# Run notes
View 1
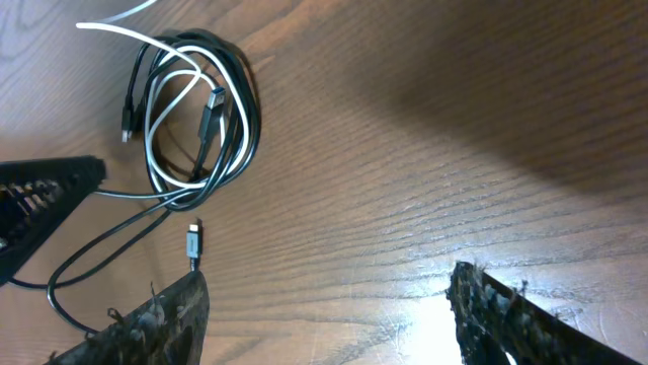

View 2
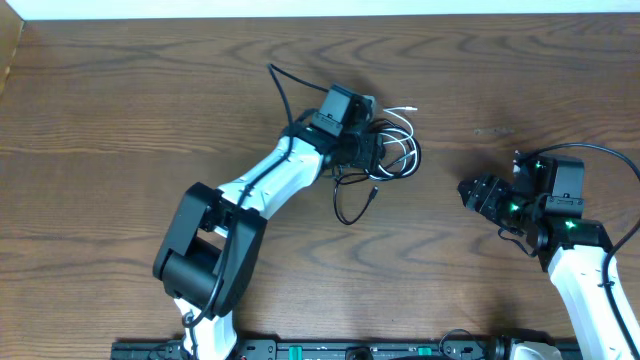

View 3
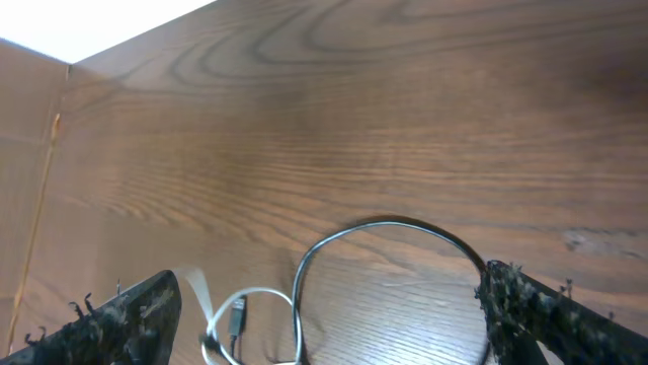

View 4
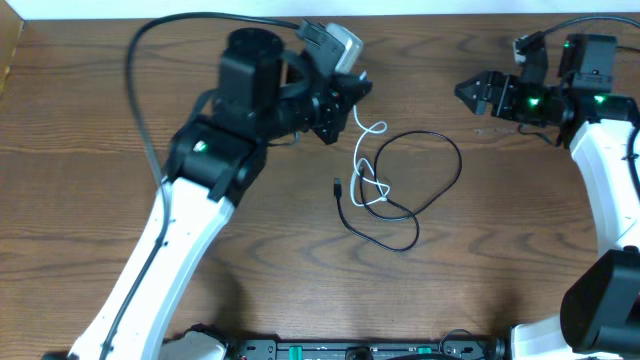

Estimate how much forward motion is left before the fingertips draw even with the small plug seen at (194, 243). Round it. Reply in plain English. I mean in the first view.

The forward offset of the small plug seen at (194, 243) from the gripper's fingertips along the gripper's pointing direction is 15 cm.

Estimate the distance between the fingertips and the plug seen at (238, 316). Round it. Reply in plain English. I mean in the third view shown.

From the end effector fingertips to the plug seen at (238, 316) it is 32 cm.

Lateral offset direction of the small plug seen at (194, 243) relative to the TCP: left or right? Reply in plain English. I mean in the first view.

The small plug seen at (194, 243) lies to the gripper's left.

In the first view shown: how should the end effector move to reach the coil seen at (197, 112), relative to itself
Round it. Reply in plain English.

The displacement from the fingertips to the coil seen at (197, 112) in the end-effector frame is 10 cm left, 1 cm up and 18 cm forward.

